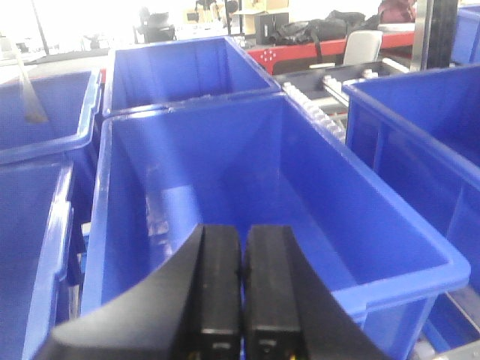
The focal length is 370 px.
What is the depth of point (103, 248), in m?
0.384
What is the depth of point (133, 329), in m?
0.064
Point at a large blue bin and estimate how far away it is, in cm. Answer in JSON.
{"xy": [242, 163], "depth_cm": 75.8}
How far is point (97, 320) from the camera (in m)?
0.067
